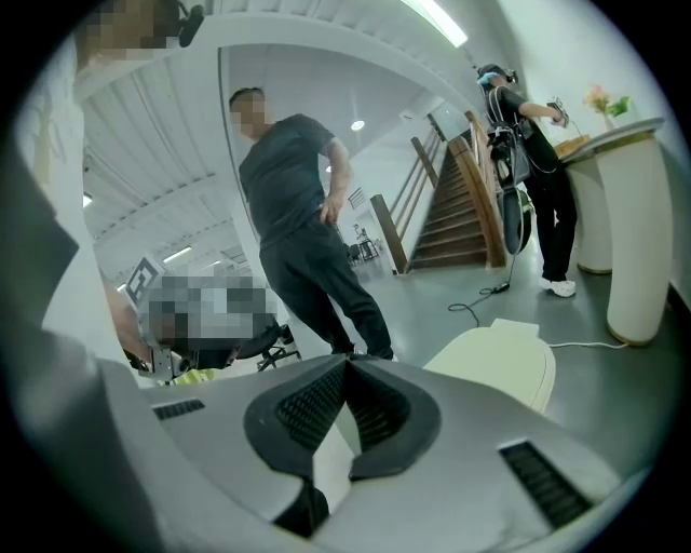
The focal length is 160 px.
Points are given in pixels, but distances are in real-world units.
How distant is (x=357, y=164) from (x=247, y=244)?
2.337 metres

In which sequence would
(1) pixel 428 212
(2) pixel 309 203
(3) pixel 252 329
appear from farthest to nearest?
1. (1) pixel 428 212
2. (2) pixel 309 203
3. (3) pixel 252 329

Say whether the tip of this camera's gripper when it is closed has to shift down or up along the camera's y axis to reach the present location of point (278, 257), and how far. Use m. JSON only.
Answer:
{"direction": "up", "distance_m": 0.125}

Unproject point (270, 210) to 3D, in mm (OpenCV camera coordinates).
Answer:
(-327, -277, 651)

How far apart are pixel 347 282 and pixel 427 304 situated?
1.052m

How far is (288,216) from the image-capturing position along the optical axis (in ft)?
2.117

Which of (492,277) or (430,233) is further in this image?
(430,233)

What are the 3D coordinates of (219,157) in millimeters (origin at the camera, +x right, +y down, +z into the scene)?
(-1830, -1699, 1722)

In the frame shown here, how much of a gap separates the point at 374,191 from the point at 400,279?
5.045ft

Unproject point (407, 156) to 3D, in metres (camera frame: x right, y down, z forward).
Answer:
(1.459, -2.744, 3.192)

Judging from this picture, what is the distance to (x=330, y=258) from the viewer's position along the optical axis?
2.195 ft

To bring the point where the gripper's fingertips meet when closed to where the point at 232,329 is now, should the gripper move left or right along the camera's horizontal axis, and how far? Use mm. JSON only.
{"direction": "left", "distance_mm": 118}

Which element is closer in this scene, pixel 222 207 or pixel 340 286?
pixel 340 286

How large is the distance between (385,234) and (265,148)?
2235mm

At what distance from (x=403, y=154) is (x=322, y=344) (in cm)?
406.7

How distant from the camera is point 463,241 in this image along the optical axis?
1916 mm

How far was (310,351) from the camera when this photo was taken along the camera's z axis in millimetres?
1378

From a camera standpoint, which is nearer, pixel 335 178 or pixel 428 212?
pixel 335 178

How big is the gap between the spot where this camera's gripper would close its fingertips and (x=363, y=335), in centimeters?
71.3

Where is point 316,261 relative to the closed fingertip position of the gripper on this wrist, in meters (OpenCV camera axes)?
(-0.111, -0.101, 0.566)

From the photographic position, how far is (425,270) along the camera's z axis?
7.552 ft

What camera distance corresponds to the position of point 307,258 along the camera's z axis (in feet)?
2.208

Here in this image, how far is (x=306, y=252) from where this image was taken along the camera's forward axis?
0.667 metres

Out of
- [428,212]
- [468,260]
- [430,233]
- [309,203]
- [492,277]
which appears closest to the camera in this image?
[309,203]

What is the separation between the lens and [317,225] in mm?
651

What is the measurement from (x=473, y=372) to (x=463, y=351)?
0.204ft

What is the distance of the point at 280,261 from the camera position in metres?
0.708
